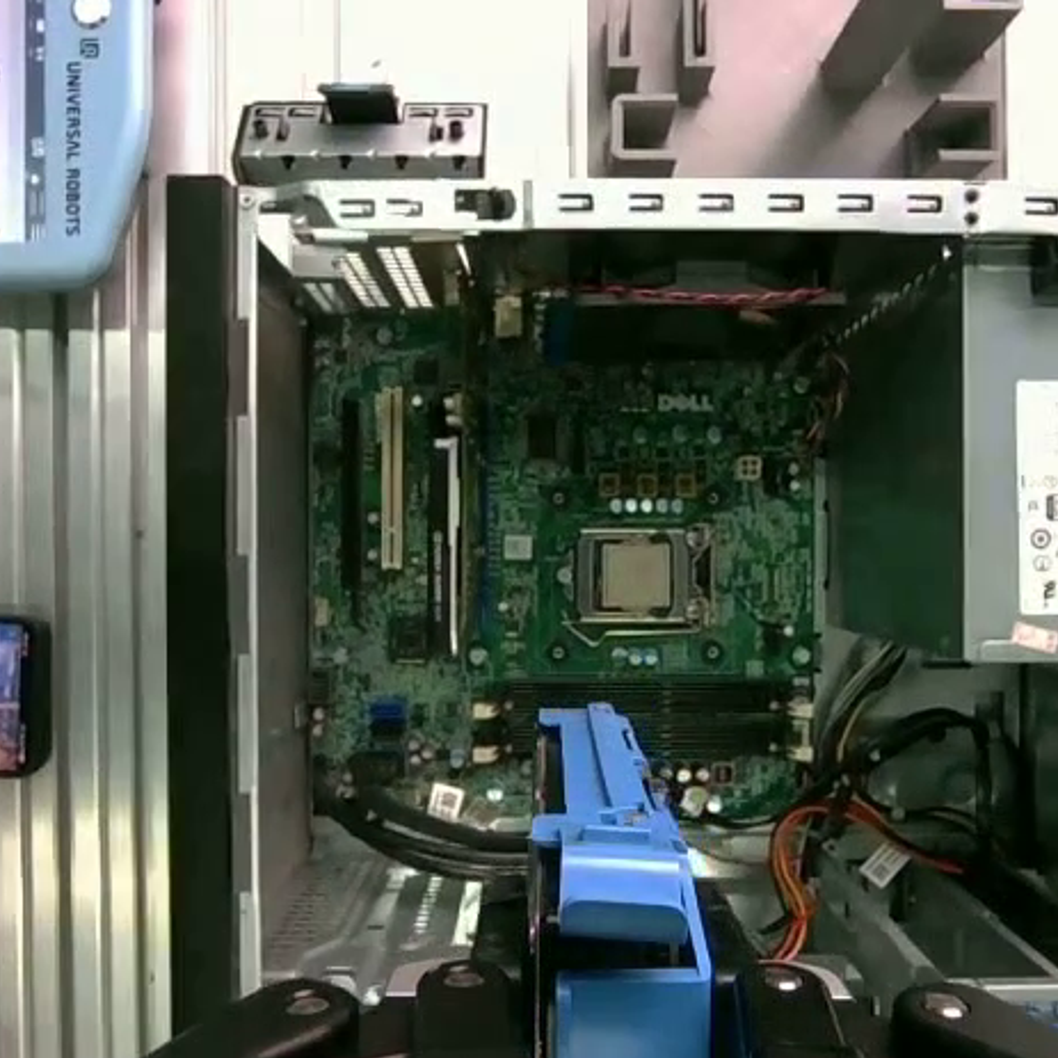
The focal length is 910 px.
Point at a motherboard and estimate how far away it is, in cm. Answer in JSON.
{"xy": [547, 531], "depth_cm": 44.0}
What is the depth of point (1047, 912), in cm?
36.5
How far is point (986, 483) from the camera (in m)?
0.298
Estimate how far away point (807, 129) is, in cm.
44.8
